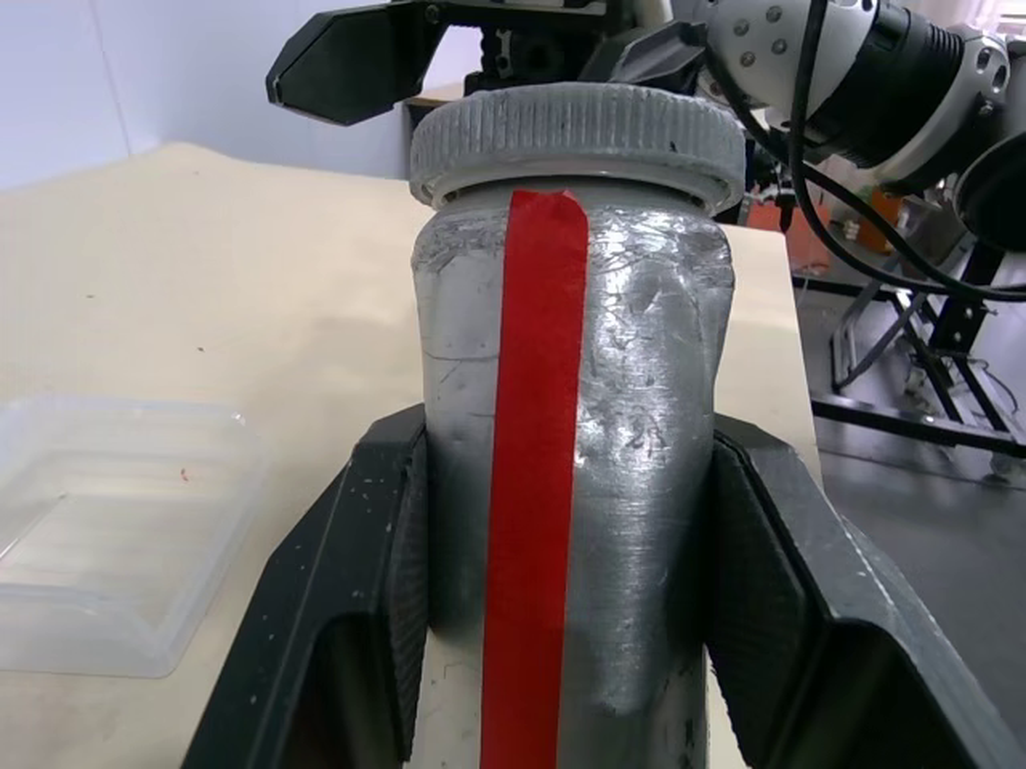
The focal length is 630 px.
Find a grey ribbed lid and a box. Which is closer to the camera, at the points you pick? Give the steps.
Grey ribbed lid: at (577, 141), depth: about 7.3 cm
Box: at (113, 537), depth: about 24.8 cm
Compare the depths: 7.3 < 24.8
Answer: grey ribbed lid
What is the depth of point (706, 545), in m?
0.078
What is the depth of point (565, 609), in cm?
7.0
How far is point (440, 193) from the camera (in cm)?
8.4
